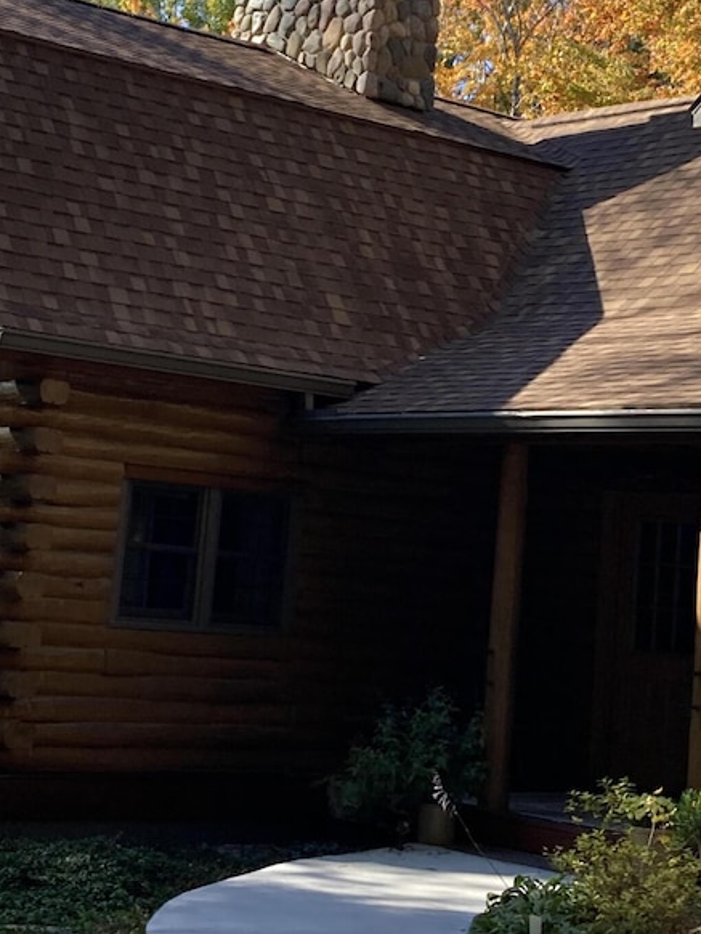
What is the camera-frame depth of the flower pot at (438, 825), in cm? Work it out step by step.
Edge pixels: (435, 802), (435, 847)
True size parallel to the image plane ≈ 29.7 cm
Apparent size = 847 - 802 = 45 px
Focal length ≈ 1950 px
Depth = focal length · true size / apparent size = 1950 · 29.7 / 45 = 1287.0 cm
